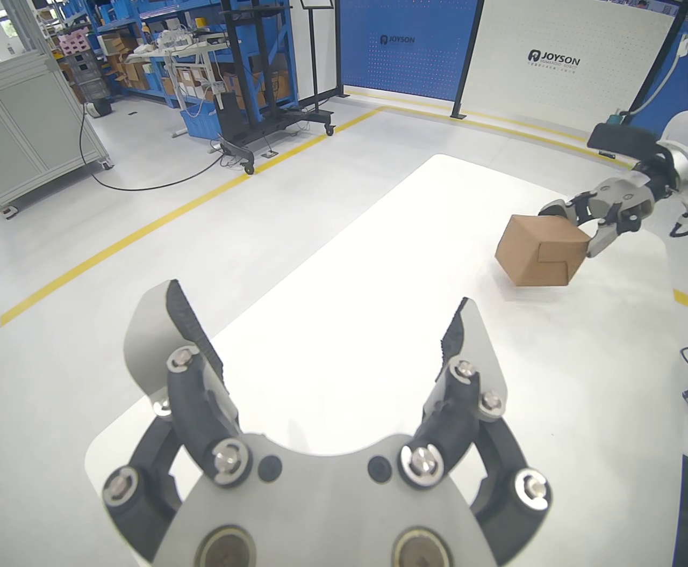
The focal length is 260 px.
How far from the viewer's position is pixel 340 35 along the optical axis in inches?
111.37

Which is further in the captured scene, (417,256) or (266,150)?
(266,150)

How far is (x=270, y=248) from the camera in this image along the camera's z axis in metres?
1.419

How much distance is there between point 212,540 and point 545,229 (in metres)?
0.474

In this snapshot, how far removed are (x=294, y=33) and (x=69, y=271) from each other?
9.602 feet

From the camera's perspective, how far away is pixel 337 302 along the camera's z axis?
416mm

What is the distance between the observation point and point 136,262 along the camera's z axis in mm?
1403

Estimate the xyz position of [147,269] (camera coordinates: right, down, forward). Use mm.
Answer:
(-980, -104, 1360)

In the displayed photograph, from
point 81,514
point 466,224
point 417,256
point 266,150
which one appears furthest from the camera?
point 266,150

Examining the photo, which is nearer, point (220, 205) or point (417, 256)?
point (417, 256)

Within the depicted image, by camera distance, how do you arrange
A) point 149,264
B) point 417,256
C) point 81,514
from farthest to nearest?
point 149,264
point 81,514
point 417,256

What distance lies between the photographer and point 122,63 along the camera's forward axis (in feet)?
11.651

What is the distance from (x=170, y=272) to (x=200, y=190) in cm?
84.3

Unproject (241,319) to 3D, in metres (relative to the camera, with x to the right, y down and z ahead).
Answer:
(-0.135, 0.048, 0.396)

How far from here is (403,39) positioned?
249.8 centimetres

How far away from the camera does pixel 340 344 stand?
36.9 cm

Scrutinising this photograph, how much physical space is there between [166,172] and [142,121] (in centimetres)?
186.7

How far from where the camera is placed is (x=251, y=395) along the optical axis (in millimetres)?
324

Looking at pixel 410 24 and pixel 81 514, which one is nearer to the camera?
pixel 81 514

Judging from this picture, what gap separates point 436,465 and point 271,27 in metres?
3.186

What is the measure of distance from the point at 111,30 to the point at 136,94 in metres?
0.999

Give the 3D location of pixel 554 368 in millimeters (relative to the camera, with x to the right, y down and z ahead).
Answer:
(317, 113, 345)

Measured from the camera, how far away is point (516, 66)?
2091mm
